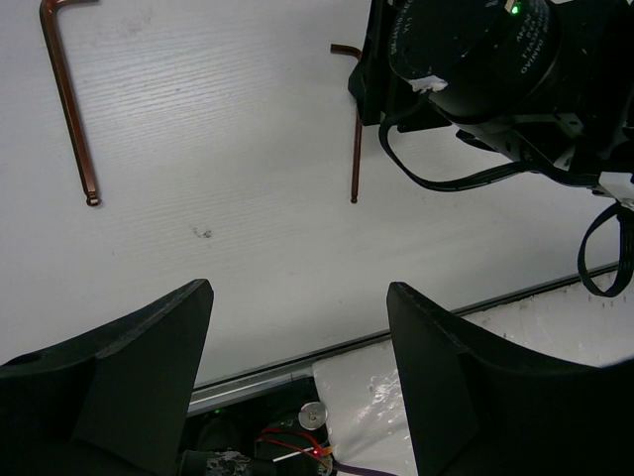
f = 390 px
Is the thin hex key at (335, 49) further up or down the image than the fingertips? In the image, the thin hex key at (335, 49) appears further up.
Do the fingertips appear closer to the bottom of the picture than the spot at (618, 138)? Yes.
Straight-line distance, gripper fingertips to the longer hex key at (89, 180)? Distance is 27.0 centimetres.
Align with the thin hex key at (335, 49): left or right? Looks like right.
